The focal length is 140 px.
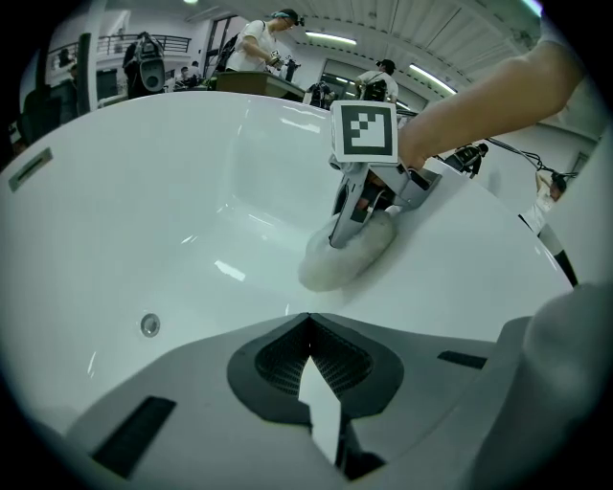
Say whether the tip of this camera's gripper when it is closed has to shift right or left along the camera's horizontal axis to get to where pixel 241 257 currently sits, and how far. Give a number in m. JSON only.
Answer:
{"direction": "left", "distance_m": 0.230}

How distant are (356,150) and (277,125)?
532 millimetres

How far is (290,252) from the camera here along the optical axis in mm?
531

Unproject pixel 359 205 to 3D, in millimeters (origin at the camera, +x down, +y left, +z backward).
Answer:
(-52, -67, -178)

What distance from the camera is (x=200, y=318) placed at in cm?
30.6

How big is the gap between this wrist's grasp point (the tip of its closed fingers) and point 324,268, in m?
0.105

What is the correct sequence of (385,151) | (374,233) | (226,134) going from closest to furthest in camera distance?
(385,151) < (374,233) < (226,134)

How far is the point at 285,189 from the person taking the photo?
22.60 inches

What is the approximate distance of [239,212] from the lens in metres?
0.579

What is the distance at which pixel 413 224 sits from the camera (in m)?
0.185

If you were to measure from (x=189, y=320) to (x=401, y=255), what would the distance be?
0.495 m

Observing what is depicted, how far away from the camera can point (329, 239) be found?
0.710ft

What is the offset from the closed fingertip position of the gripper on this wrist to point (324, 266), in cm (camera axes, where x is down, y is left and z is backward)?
(-2.2, -1.6, -10.2)

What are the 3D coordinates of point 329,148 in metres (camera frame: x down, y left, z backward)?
(-0.362, -0.078, -0.479)

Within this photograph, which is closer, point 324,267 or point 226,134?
point 324,267

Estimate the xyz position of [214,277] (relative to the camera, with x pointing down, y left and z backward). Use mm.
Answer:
(96, 286, -391)

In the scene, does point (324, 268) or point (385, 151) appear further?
point (324, 268)

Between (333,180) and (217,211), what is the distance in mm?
483

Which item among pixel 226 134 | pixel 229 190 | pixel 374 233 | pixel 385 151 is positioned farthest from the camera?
pixel 229 190

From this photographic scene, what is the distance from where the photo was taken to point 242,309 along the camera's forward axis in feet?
1.173

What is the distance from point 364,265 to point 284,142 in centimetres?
55.1

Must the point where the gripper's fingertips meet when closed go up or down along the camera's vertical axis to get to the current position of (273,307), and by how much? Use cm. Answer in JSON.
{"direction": "down", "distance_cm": 12.3}

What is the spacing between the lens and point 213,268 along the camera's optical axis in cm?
40.7

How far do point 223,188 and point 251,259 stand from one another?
334mm

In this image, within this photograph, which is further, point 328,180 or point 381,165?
point 328,180

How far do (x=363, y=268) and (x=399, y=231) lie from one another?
83 mm

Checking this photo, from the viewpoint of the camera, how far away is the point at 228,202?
567 millimetres
